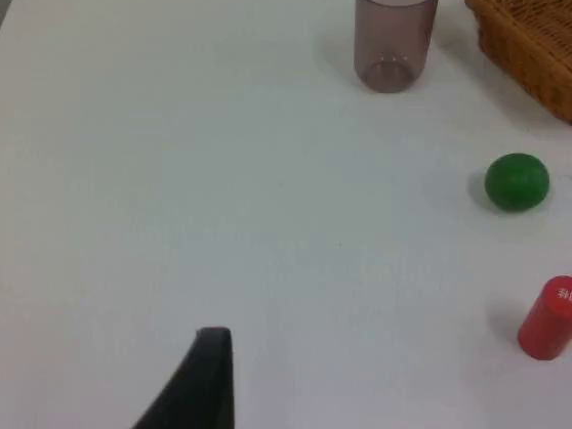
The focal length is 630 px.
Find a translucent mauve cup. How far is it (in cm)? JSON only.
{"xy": [397, 24], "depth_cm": 51.5}
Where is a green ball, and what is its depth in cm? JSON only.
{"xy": [518, 182], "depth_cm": 45.3}
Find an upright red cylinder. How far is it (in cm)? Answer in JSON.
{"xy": [546, 319], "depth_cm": 36.8}
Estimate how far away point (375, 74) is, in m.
0.569
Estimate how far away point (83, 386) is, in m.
0.416
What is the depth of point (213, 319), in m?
0.440
